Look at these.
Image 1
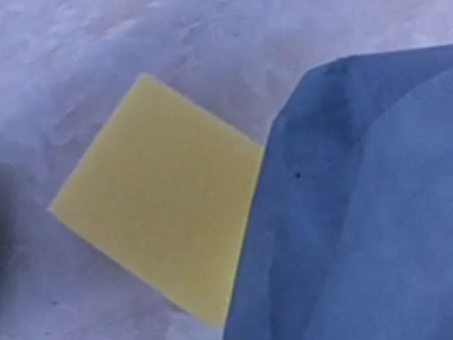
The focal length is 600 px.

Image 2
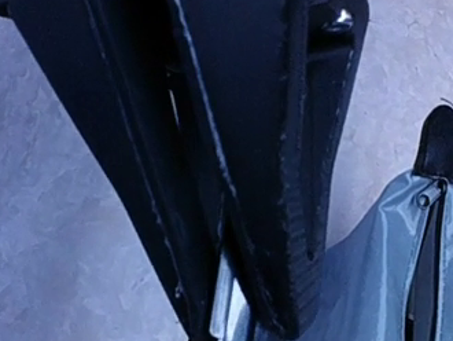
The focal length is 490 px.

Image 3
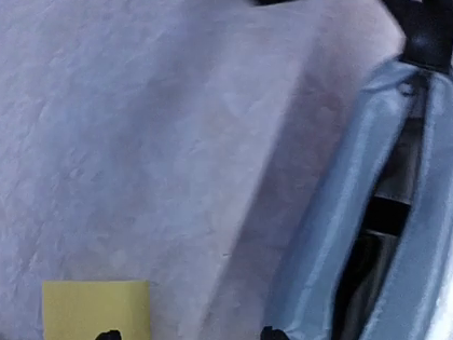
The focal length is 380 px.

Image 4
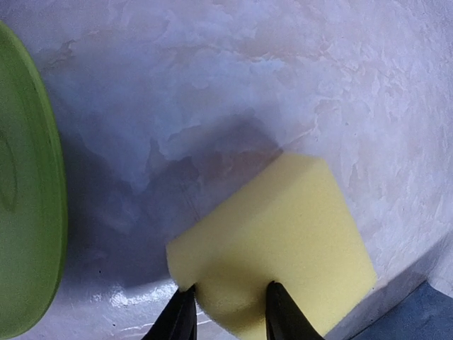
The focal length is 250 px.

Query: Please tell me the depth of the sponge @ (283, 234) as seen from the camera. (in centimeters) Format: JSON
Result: {"value_cm": 8.6}
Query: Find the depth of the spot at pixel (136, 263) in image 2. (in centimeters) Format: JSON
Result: {"value_cm": 32.1}
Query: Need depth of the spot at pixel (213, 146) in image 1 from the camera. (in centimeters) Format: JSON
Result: {"value_cm": 23.5}
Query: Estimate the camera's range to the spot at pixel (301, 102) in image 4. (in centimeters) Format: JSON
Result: {"value_cm": 11.7}
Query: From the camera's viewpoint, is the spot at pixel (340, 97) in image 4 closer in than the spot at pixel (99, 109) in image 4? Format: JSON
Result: {"value": false}
